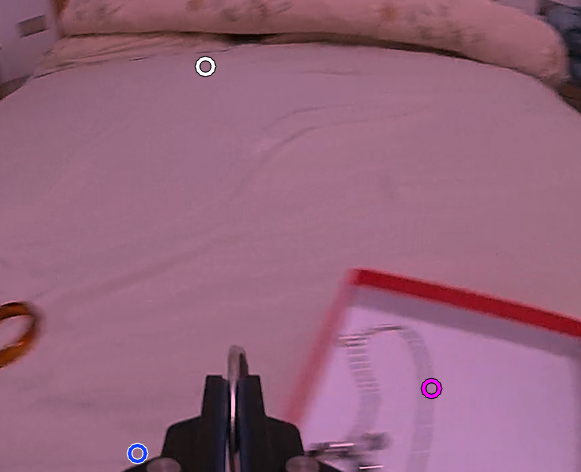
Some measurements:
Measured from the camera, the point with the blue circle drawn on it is 22.2cm away.
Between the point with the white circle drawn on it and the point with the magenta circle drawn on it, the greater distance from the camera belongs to the point with the white circle drawn on it.
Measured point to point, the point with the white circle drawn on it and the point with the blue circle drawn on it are 96.4cm apart.
